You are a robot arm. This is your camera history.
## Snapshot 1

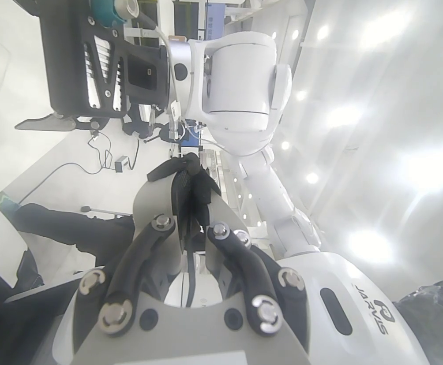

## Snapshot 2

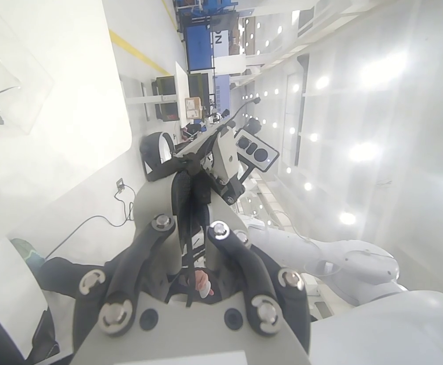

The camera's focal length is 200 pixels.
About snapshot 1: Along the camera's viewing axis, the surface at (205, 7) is 4.70 m out.
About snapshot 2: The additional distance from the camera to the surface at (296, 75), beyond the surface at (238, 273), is 5.79 m.
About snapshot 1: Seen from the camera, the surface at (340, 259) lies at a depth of 0.48 m.
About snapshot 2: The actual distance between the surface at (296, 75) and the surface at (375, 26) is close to 1.93 m.
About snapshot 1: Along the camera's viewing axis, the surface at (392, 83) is 3.63 m out.
